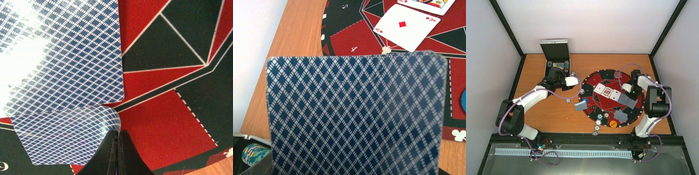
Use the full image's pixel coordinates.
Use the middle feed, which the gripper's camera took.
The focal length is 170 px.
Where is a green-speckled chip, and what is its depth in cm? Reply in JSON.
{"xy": [254, 152], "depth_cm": 30.2}
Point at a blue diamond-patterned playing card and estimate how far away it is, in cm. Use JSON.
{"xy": [356, 122], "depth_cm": 5.9}
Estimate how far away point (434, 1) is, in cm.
25.1
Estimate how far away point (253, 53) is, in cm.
45.8
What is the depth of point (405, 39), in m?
0.258
